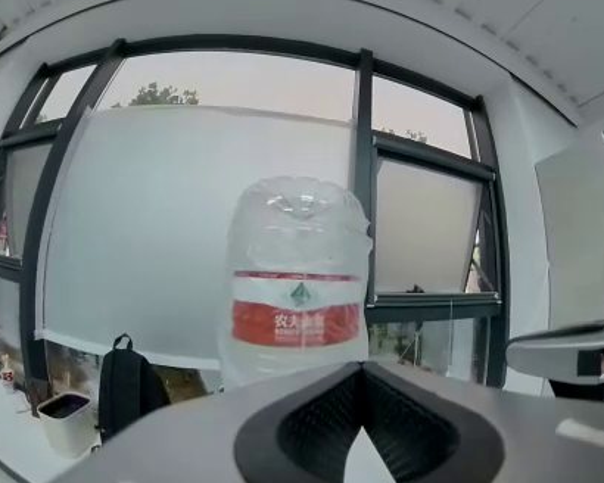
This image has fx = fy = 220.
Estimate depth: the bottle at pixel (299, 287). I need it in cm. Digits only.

29.4

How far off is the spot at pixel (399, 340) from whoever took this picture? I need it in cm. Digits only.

101.7

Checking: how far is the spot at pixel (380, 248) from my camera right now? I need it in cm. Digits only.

105.7

